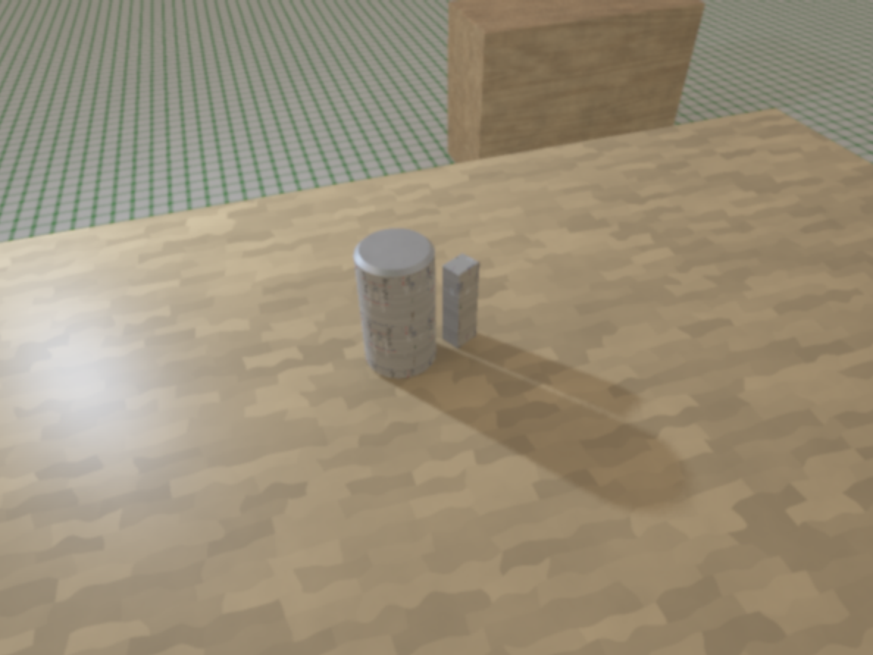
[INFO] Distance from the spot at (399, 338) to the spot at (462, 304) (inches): 2.8
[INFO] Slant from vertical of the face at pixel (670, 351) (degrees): 90
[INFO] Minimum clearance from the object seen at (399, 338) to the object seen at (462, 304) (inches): 0.5
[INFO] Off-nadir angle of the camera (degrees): 48
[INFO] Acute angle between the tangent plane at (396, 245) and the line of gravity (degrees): 90
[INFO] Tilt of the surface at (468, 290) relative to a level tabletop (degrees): 90
